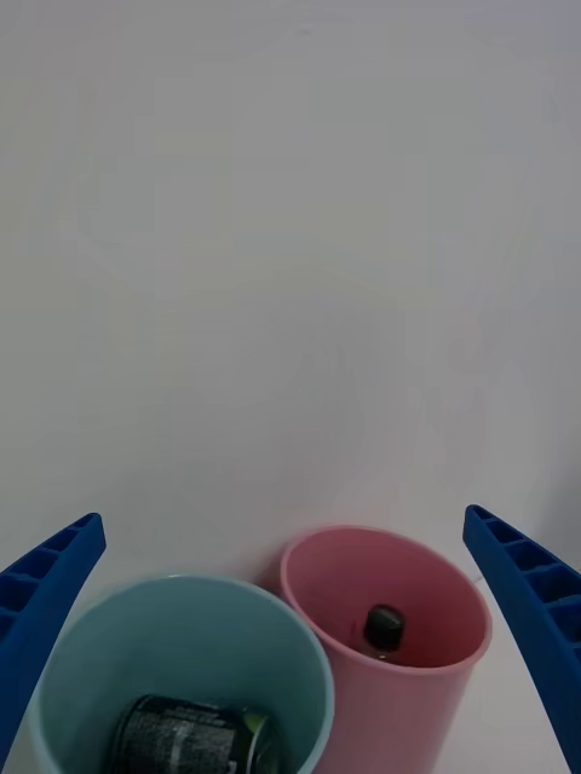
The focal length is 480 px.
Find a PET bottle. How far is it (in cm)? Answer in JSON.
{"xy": [385, 630], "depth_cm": 41.7}
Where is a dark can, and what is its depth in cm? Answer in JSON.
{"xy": [188, 733], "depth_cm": 28.4}
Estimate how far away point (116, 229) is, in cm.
26.5
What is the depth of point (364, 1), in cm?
32.7
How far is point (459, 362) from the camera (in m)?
0.521
